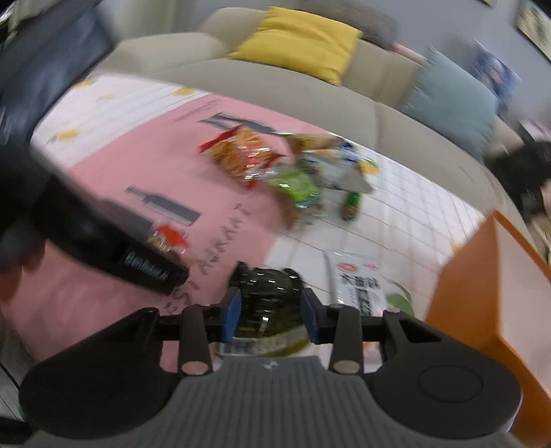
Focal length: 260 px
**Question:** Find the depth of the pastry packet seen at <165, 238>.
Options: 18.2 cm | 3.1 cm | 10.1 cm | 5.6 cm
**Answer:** 18.2 cm

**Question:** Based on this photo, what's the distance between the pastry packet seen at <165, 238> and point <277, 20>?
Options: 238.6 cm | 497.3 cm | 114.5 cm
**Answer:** 114.5 cm

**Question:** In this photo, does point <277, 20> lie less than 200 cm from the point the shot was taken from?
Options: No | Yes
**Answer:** Yes

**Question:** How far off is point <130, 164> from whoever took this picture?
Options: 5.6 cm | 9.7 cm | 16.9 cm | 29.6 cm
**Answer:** 29.6 cm

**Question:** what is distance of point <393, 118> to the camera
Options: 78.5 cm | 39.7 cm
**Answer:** 78.5 cm

